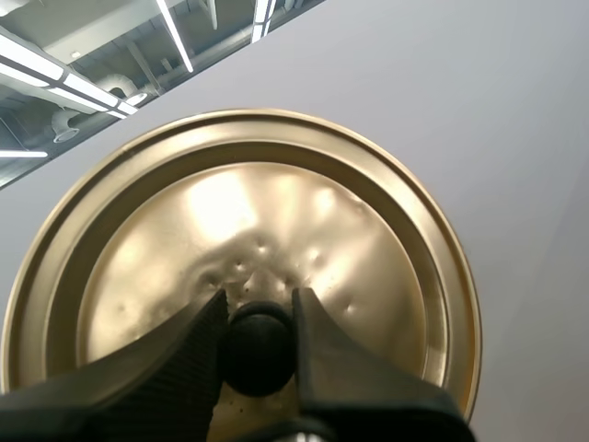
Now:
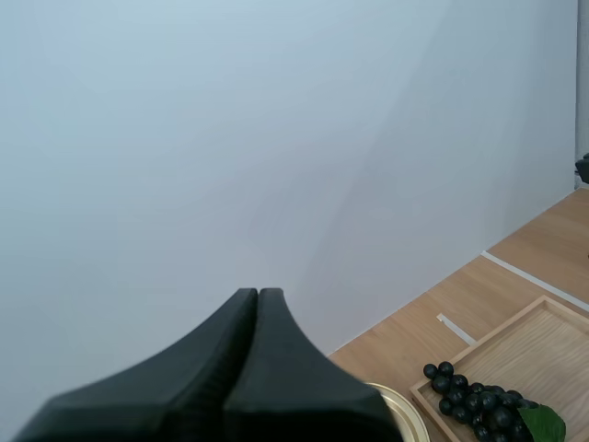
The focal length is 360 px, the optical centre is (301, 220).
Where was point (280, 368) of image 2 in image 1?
on the gripper
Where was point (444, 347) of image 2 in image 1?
out of view
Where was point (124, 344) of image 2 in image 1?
out of view
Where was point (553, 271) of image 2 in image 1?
out of view
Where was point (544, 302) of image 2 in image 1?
out of view
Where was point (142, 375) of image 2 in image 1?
on the gripper
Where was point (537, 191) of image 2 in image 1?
out of view
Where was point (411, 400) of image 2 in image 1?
out of view
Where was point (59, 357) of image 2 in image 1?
out of view
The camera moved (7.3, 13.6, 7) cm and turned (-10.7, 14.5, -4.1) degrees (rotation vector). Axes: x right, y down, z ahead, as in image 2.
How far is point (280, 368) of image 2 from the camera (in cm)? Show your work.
Match in image 1: it moves with the camera, so can't triangulate
Depth: about 6.7 cm
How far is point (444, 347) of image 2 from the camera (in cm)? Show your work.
Match in image 1: out of view, so can't triangulate
Depth: about 56.9 cm
